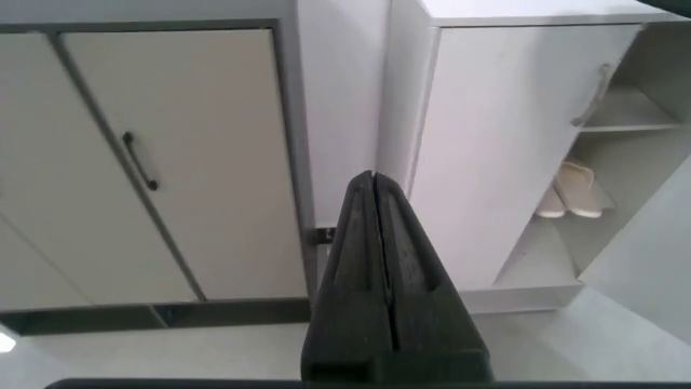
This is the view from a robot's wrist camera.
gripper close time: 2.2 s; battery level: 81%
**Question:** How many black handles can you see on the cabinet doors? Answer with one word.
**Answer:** One

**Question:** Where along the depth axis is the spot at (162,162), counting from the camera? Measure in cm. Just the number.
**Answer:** 50.6

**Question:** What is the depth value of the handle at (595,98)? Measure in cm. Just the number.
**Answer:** 47.0

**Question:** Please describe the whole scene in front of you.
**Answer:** My dark gripper points toward two pale cabinets standing on a light floor. The left one has closed doors set in a grey frame, while the right one is white with a door standing open. Some light-coloured footwear sits on a shelf inside the right one.

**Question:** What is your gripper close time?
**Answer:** My gripper close time is 2.2 s.

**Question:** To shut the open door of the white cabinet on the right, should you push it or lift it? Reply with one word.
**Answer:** Push

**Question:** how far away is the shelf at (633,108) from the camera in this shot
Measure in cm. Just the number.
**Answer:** 61.9

